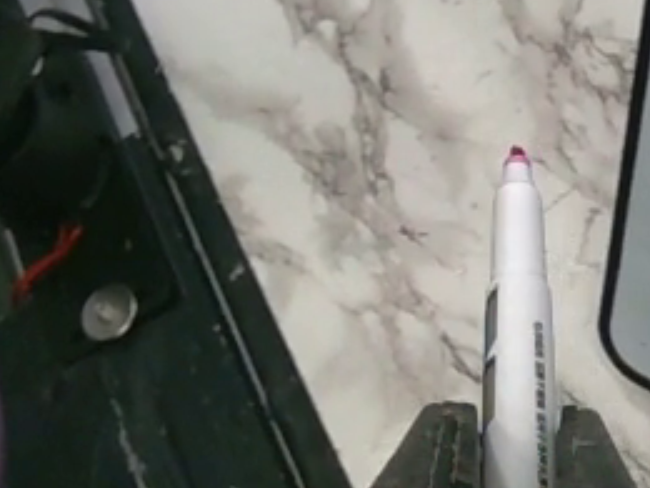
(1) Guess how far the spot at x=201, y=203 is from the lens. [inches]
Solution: 22.8 inches
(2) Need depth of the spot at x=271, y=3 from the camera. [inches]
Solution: 24.3 inches
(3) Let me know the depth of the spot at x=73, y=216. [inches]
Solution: 23.5 inches
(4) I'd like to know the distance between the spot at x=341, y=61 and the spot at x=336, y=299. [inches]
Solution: 5.3 inches
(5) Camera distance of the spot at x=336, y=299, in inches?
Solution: 20.4 inches
